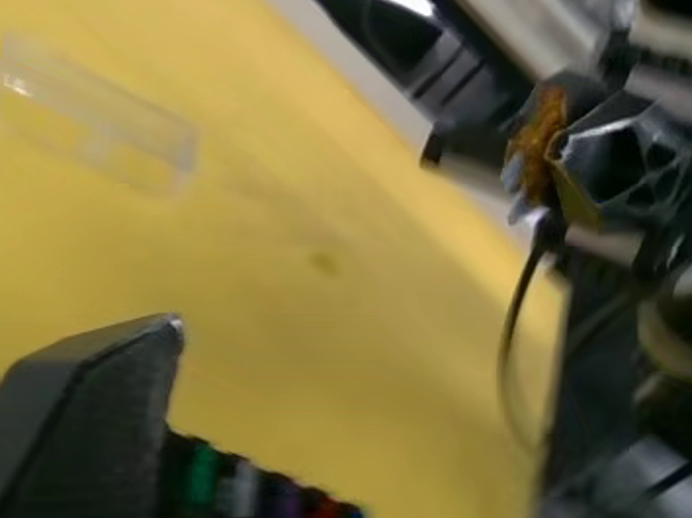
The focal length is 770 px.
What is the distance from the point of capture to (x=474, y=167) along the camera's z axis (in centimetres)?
22.4

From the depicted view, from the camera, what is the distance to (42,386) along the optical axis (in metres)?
0.071

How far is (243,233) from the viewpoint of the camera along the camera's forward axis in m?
0.387

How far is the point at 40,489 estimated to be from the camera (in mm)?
63

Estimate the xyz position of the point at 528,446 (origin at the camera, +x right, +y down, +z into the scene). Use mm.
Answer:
(106, 109, 438)

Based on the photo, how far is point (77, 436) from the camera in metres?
0.070

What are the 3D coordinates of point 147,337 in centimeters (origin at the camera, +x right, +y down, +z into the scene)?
(-2.3, 0.9, 9.0)

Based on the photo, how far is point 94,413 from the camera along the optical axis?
0.074m

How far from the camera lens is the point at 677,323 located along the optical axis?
0.341m

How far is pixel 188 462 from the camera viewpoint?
0.754 feet

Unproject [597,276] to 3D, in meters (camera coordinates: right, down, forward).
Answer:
(0.073, 0.005, 0.220)

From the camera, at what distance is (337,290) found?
16.30 inches
